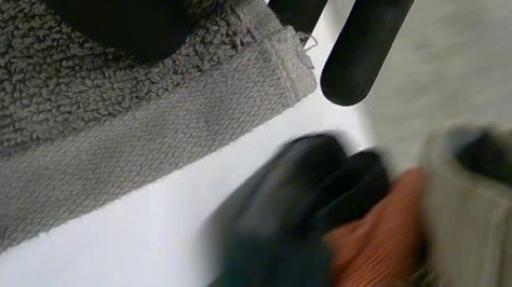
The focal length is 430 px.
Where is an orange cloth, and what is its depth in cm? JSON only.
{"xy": [376, 246], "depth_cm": 21.2}
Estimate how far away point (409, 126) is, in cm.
58.7
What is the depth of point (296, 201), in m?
0.266
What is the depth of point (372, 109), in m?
0.606
